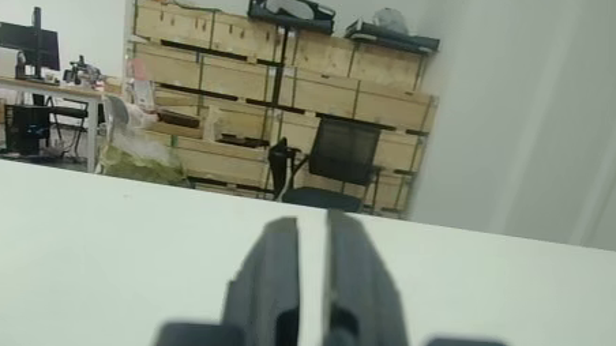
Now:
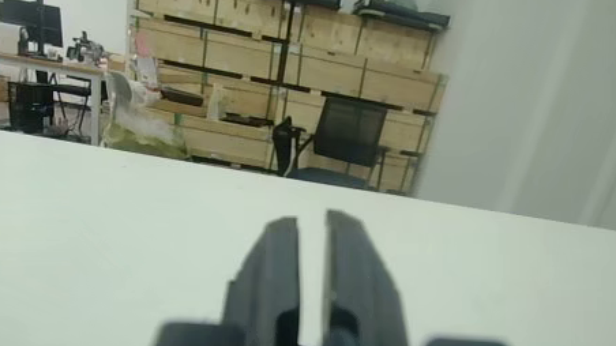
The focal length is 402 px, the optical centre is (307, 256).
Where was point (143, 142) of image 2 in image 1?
[140, 164]
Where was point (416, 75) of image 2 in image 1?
[408, 97]
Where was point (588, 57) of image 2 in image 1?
[575, 78]
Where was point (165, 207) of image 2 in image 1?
[167, 237]
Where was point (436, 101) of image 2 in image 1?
[428, 121]
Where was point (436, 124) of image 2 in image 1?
[429, 144]
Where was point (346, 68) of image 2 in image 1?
[340, 90]
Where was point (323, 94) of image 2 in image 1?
[318, 116]
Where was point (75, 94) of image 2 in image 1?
[72, 116]
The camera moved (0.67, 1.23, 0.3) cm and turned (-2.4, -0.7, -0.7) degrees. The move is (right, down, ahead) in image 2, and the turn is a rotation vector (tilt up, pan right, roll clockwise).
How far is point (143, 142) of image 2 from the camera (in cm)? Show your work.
Match in image 1: (140, 164)
Lens distortion: small
Without the rotation = (140, 164) rotated by (2.4, 0.7, 0.7) degrees = (145, 145)
Shift in y = 145 − 142 = 3 px, too small to triangulate
Estimated depth ≈ 224.1 cm
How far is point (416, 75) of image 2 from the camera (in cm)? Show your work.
Match in image 1: (408, 97)
Lens distortion: small
Without the rotation = (408, 97) rotated by (2.4, 0.7, 0.7) degrees = (417, 78)
Shift in y = 78 − 75 = 3 px, too small to triangulate
Estimated depth ≈ 259.4 cm
